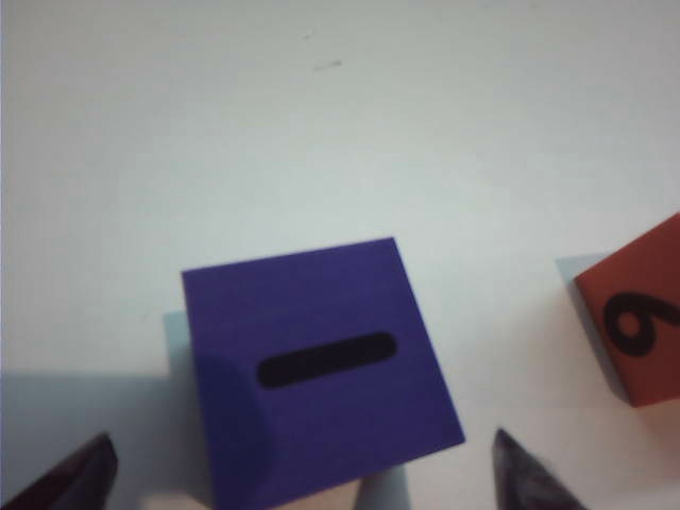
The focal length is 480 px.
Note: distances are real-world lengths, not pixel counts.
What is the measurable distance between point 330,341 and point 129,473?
0.071 meters

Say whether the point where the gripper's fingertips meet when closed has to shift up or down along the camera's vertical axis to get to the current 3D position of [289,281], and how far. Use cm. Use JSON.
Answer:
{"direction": "up", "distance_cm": 3.2}

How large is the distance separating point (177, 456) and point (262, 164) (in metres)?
0.103

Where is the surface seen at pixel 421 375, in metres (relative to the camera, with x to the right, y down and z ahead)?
(0.016, 0.026, 0.105)

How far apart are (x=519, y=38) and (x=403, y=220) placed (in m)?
0.135

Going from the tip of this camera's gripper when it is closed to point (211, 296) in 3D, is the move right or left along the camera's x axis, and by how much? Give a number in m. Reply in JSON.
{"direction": "left", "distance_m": 0.020}

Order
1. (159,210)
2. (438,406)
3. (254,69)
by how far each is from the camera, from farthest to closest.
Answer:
(254,69) > (159,210) > (438,406)

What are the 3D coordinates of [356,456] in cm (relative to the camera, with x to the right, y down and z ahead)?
(0.1, 4.0, 9.6)

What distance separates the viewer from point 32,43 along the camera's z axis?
0.184m

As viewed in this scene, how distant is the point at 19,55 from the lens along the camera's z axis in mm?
180

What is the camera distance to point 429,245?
7.10 inches

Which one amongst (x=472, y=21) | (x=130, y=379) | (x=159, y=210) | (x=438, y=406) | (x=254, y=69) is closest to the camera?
(x=438, y=406)

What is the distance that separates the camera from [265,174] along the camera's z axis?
0.588 ft

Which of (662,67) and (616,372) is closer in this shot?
(616,372)

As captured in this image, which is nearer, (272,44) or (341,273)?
(341,273)

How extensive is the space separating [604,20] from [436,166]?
6.37 inches

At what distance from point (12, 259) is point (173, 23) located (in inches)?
4.61

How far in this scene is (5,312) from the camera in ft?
0.457

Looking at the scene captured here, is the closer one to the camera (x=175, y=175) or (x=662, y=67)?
(x=175, y=175)

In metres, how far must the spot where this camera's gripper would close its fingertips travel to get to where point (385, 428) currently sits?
0.017

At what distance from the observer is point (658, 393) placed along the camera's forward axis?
15.6cm

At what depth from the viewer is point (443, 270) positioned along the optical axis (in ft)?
0.580

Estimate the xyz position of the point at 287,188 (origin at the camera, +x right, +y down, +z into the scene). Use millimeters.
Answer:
(-23, -25, 178)

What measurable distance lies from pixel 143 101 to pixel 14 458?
0.125 meters

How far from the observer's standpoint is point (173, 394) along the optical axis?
5.47 inches

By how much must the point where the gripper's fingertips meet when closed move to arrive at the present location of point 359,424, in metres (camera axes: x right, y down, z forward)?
(0.011, -0.004, 0.003)

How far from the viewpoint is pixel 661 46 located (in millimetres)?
274
